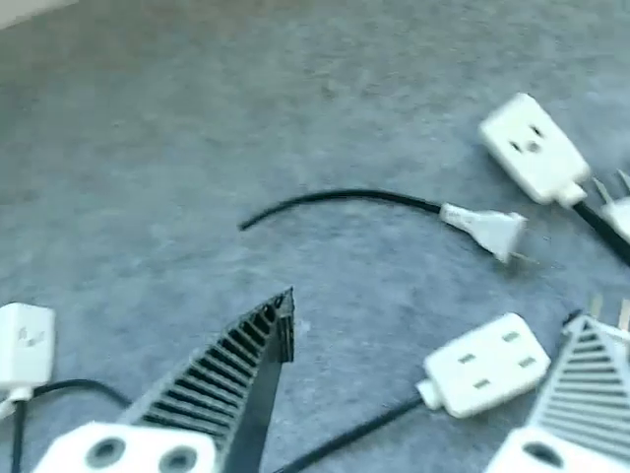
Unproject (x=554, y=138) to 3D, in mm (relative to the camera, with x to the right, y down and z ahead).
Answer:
(117, -49, 219)

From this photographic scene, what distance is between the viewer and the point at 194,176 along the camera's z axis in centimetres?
30.4

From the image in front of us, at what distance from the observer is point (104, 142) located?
0.34m

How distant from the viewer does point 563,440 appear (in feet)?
0.23

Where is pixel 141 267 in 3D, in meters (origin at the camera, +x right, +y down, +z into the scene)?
(-0.113, 0.019, 0.288)

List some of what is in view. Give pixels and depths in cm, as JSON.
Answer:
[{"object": "white two-prong plug", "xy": [487, 228], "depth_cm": 23.0}, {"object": "flat white three-outlet socket block", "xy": [487, 364], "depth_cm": 19.4}]

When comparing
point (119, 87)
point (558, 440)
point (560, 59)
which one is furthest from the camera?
point (119, 87)

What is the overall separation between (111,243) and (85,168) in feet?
0.24

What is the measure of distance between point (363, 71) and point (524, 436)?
0.27 meters

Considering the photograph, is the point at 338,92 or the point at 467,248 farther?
the point at 338,92

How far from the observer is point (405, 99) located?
11.00 inches

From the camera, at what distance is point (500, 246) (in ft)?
0.74

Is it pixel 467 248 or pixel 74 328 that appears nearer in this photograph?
pixel 467 248

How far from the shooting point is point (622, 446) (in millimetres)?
72

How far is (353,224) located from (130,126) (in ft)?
0.65

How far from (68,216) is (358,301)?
0.735ft

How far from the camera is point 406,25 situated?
301 mm

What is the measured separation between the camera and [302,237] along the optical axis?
0.865ft
